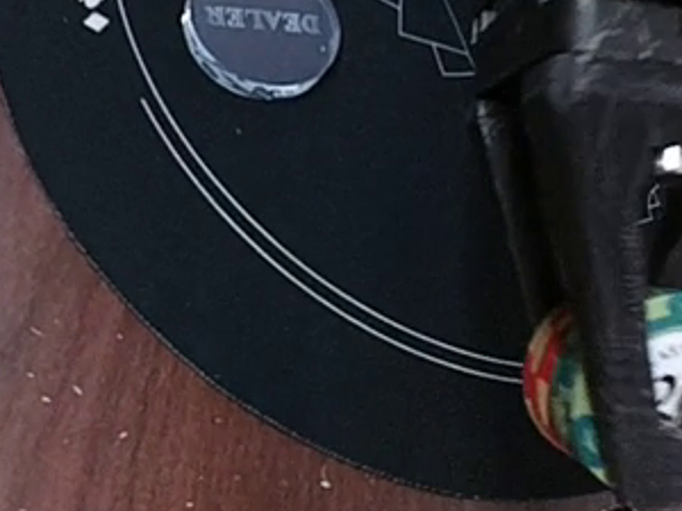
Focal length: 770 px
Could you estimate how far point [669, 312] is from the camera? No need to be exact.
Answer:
13 centimetres
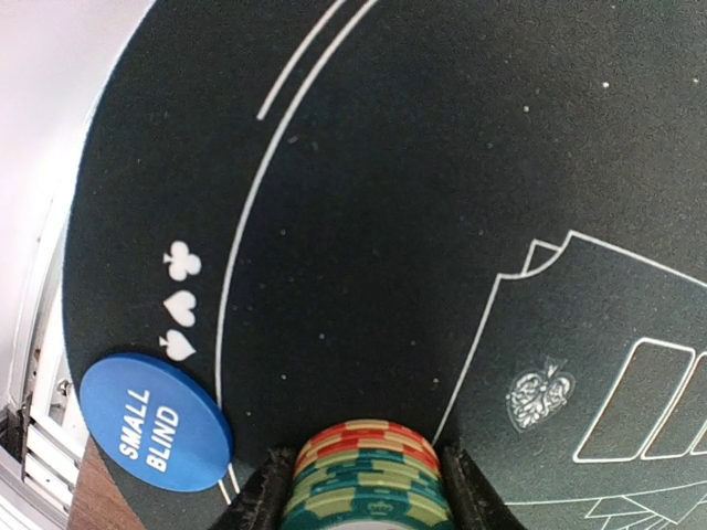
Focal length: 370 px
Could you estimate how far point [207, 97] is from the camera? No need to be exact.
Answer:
7 centimetres
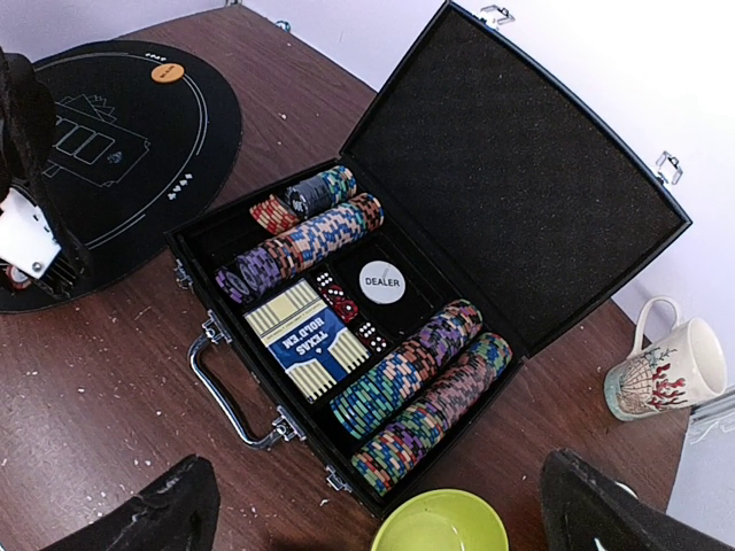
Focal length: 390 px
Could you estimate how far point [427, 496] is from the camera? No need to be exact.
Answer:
25 centimetres
